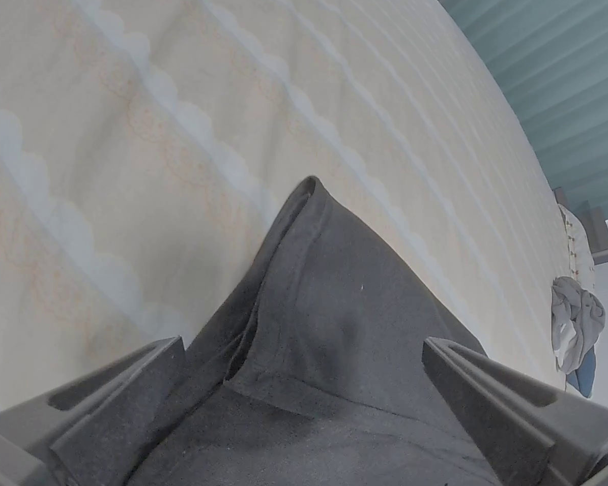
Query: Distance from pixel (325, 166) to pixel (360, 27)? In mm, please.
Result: The distance is about 224 millimetres.
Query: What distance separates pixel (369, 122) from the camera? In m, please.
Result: It's about 0.205 metres away.
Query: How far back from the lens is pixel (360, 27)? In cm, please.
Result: 24.6 centimetres from the camera.
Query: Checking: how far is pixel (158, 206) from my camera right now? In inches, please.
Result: The camera is 4.2 inches from pixel (158, 206).
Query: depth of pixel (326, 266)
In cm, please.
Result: Somewhere near 14.6 centimetres.
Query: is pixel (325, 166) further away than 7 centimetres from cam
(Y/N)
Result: Y.
